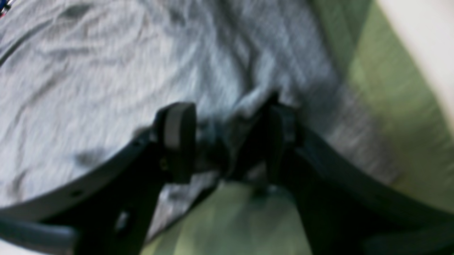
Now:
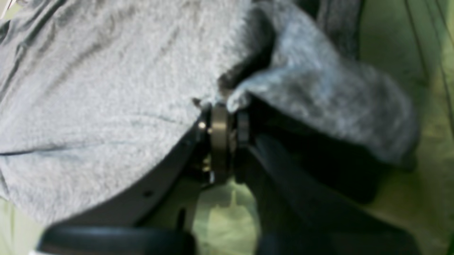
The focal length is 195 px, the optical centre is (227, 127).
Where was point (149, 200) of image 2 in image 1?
on the gripper
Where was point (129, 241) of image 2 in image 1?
on the gripper
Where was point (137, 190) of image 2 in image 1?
on the gripper
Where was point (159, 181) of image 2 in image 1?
on the gripper
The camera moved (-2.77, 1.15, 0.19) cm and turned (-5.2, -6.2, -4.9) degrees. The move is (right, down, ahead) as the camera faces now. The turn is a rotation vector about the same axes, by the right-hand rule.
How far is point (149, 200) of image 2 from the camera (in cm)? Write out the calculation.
Match in image 1: it moves with the camera, so can't triangulate
Estimated depth ≈ 5.5 cm
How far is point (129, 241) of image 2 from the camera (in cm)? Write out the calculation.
Match in image 1: it moves with the camera, so can't triangulate
Estimated depth ≈ 3.7 cm
